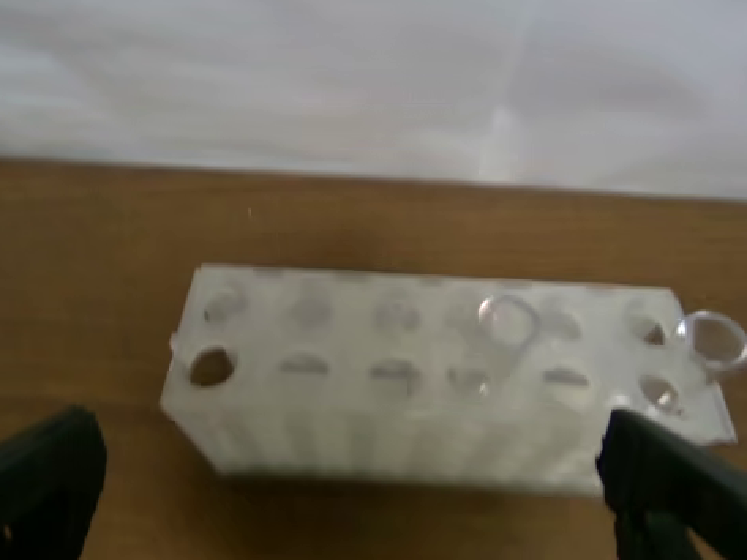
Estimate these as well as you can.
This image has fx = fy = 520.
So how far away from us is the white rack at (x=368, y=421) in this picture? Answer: around 187 mm
